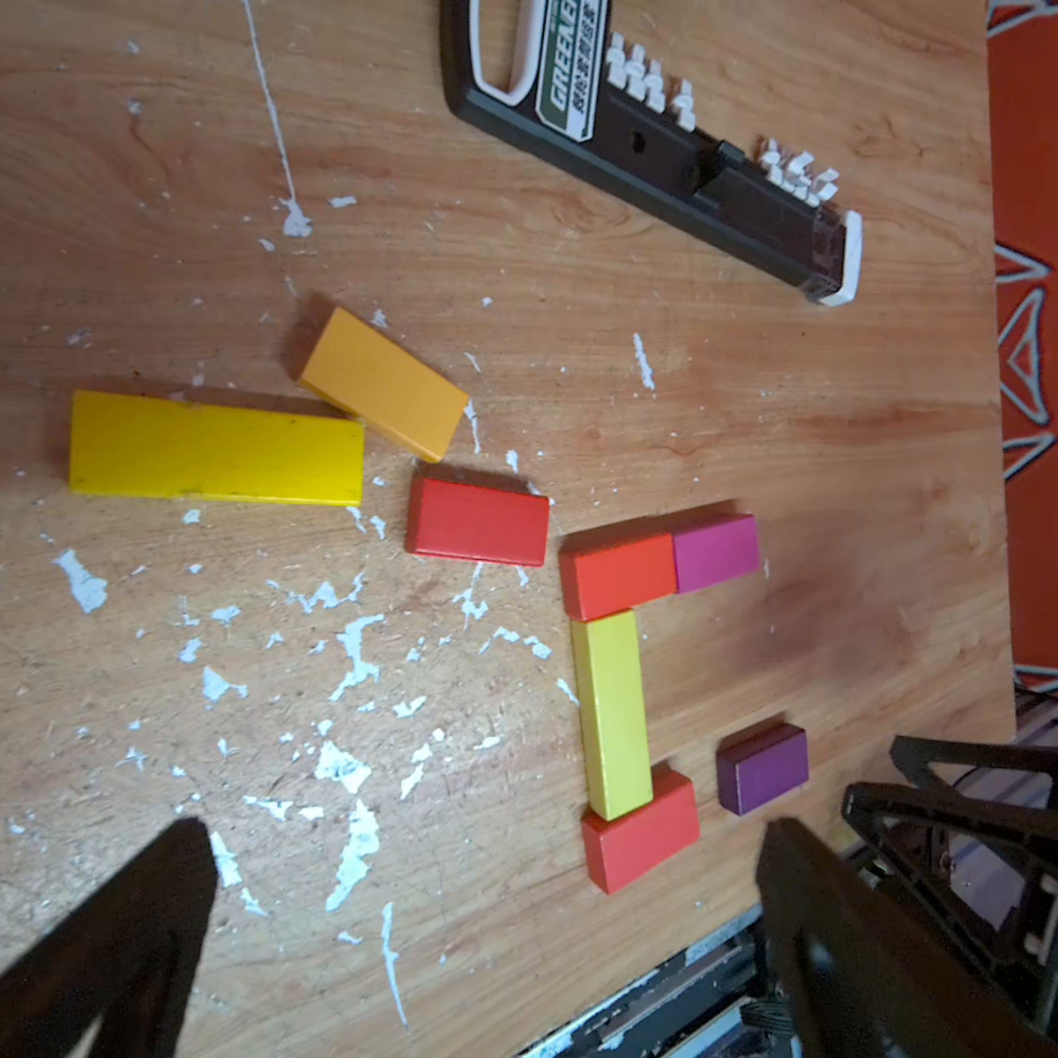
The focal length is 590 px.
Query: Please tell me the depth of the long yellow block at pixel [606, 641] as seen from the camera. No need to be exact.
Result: About 27 cm.
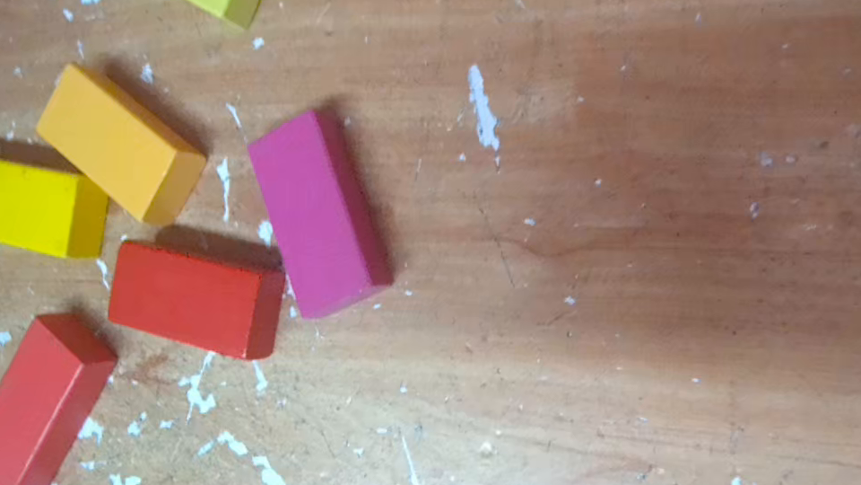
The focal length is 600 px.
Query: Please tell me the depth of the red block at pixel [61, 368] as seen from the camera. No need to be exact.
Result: About 22 cm.
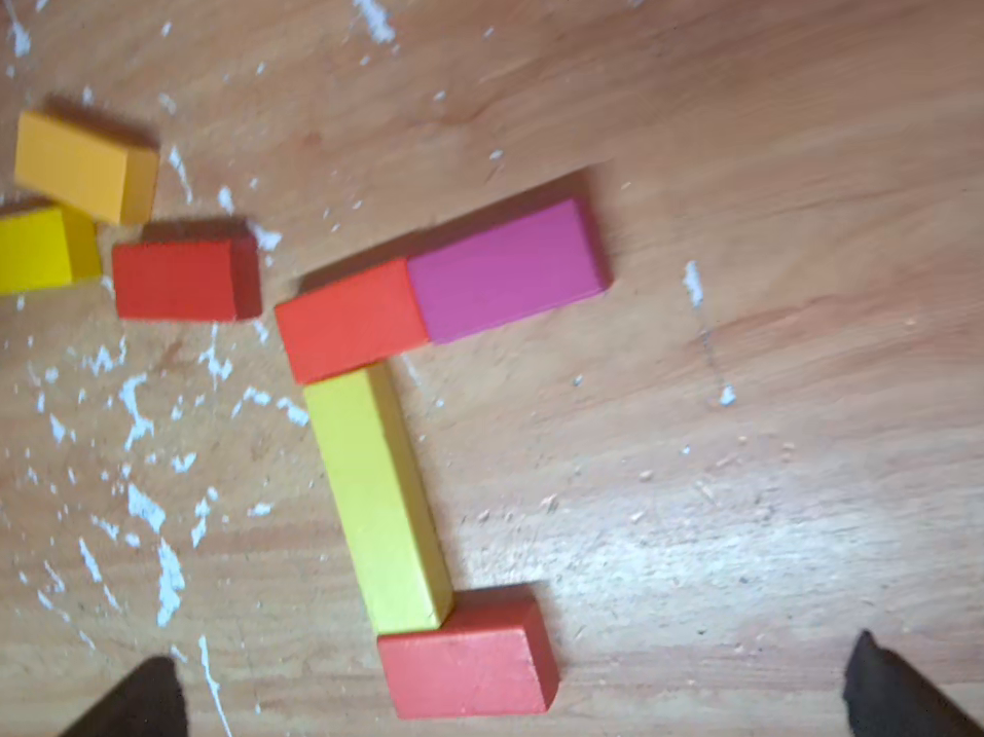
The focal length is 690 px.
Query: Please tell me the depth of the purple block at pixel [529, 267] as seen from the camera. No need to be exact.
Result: About 21 cm.
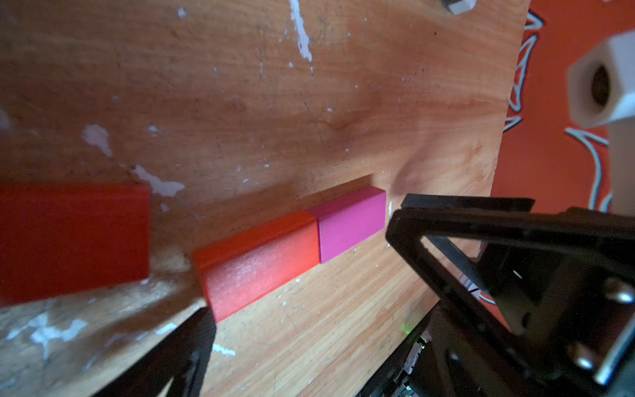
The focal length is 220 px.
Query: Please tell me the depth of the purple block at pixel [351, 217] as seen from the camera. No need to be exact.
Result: About 14 cm.
